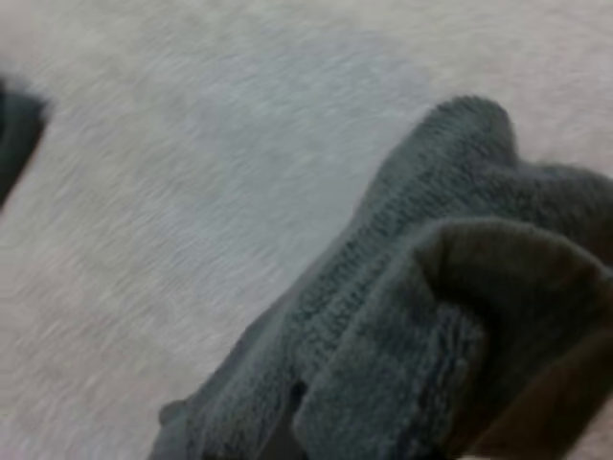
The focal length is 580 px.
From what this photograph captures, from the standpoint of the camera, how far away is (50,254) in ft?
1.275

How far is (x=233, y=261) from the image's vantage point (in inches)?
14.37

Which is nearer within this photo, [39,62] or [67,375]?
[67,375]

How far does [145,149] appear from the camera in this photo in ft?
1.313

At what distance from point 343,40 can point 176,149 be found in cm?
13.5

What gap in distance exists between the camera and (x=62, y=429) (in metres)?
0.352

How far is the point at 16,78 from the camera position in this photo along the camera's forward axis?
17.21 inches

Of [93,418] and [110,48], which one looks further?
[110,48]

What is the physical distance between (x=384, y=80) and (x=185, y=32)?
151 mm

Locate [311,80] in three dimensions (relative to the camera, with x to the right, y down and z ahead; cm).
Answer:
(-0.1, -10.6, 39.3)

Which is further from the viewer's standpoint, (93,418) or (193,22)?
(193,22)

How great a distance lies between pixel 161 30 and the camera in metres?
0.428

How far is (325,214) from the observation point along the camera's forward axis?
0.363 m

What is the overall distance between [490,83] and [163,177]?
22.1 centimetres

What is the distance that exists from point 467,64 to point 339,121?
3.51 inches

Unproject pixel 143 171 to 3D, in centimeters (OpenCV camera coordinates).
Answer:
(-11.5, -4.6, 39.5)

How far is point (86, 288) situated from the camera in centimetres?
37.7

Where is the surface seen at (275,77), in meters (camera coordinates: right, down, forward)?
(-0.026, -0.111, 0.399)

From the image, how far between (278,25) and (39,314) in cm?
25.1

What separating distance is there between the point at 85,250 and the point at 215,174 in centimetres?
9.9

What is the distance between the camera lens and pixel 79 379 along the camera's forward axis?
35.9 cm
